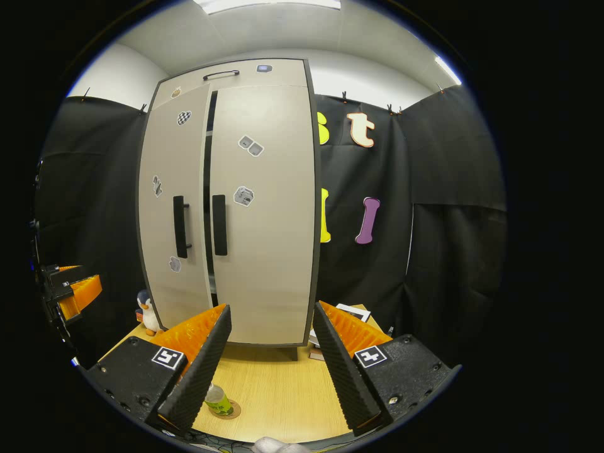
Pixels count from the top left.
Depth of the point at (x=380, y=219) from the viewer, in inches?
Roughly 43.9 inches
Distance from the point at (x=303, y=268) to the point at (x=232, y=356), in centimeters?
Roughly 46.2 centimeters
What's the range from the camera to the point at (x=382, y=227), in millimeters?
Roughly 1119 millimeters
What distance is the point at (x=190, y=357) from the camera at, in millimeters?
Roughly 59 millimeters
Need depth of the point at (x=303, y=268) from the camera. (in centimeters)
Roughly 44.8 centimeters
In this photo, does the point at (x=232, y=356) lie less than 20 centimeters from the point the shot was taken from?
No
